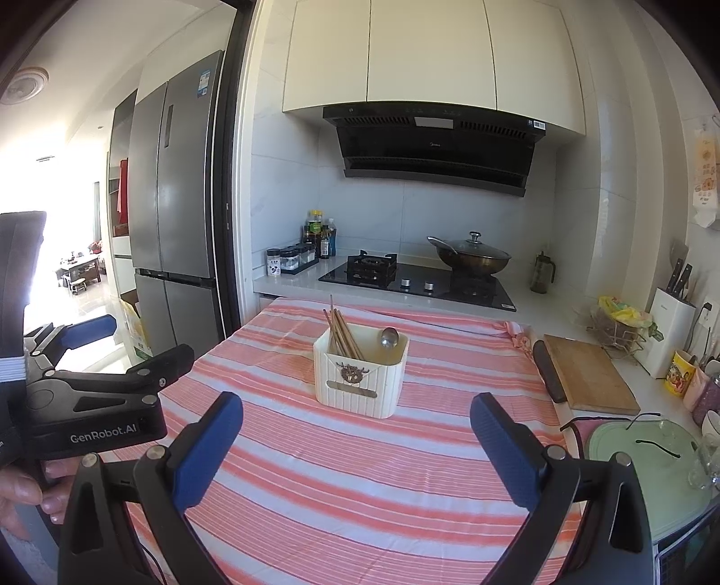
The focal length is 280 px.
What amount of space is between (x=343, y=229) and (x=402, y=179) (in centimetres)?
41.6

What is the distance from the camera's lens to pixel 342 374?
468mm

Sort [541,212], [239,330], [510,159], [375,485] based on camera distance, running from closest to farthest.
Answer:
[375,485]
[239,330]
[510,159]
[541,212]

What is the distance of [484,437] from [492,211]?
134.0cm

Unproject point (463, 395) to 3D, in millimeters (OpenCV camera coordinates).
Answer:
(231, 181, 541)

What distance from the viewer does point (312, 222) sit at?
1330mm

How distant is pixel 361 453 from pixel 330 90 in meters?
1.21

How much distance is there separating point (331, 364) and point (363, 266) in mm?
725

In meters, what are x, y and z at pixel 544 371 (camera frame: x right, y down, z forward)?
(0.468, 0.150, 0.557)

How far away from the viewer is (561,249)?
940mm

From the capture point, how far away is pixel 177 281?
113.9 cm

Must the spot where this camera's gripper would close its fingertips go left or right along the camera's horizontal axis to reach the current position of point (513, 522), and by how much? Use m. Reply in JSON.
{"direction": "right", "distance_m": 0.227}

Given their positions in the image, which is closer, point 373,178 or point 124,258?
point 373,178

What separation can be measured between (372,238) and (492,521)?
4.378ft

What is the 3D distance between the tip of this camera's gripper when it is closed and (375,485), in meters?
0.32

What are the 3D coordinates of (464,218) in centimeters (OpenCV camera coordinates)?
(53.5, -45.5, 122.5)

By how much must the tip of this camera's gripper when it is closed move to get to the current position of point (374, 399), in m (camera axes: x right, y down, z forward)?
(0.032, 0.119, 0.341)

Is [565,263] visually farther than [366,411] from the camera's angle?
Yes

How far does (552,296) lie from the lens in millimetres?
1002

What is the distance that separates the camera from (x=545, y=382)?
0.53 metres

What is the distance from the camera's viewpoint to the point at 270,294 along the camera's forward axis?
1045 mm

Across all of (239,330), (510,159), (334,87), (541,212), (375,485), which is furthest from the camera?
(541,212)

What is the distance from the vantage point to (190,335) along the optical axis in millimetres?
1230

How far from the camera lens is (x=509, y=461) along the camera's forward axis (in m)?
0.08

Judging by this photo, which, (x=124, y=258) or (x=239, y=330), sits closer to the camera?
(x=239, y=330)

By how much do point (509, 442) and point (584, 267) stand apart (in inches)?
40.56

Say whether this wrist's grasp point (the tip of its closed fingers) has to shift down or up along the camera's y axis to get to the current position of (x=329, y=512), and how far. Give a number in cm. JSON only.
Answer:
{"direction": "down", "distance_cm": 23.9}
